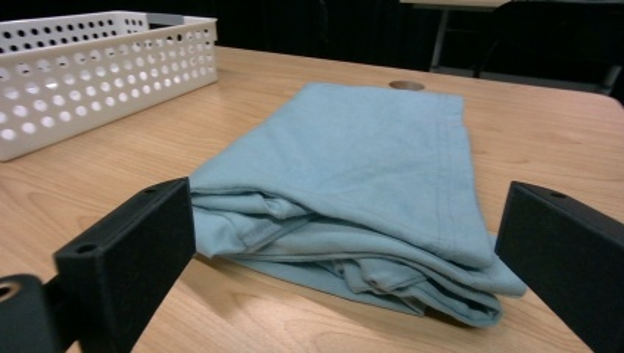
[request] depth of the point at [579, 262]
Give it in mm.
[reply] 67 millimetres
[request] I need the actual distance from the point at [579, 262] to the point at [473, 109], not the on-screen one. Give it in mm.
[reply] 352 millimetres
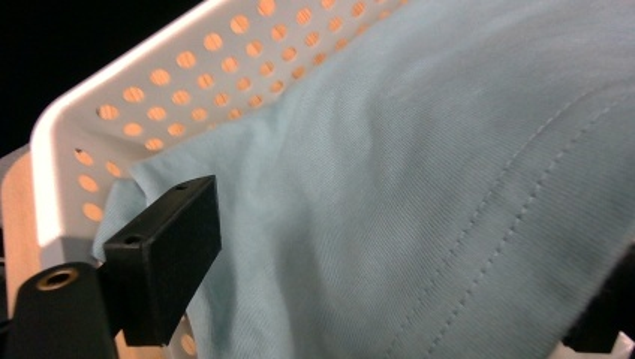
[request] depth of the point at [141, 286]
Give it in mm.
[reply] 65 millimetres
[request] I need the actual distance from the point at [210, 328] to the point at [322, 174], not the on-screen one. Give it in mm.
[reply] 79 millimetres
